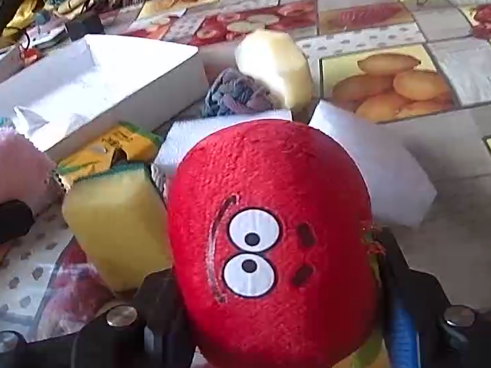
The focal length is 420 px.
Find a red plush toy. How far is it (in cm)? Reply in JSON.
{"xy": [267, 203], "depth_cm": 8.3}
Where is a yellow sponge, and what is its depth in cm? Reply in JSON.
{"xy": [113, 212], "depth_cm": 16.7}
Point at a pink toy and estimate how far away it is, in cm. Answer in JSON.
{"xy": [0, 166], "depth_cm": 15.9}
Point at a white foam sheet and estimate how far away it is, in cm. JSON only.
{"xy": [402, 191], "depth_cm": 16.6}
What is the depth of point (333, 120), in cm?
22.0
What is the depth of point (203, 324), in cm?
8.0
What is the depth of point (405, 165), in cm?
18.2
